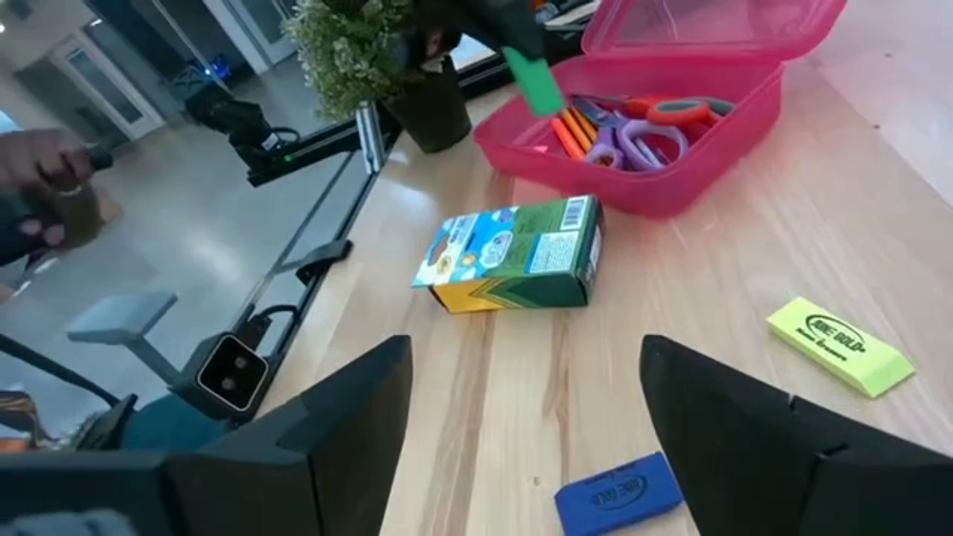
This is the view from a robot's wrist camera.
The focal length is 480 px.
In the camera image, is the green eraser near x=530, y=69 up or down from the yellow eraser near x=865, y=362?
up
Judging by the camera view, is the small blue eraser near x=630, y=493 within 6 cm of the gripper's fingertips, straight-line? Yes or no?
No
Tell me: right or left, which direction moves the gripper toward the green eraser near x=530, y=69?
right
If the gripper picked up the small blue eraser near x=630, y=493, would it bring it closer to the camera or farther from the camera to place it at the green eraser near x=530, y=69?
farther
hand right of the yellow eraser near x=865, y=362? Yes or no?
No
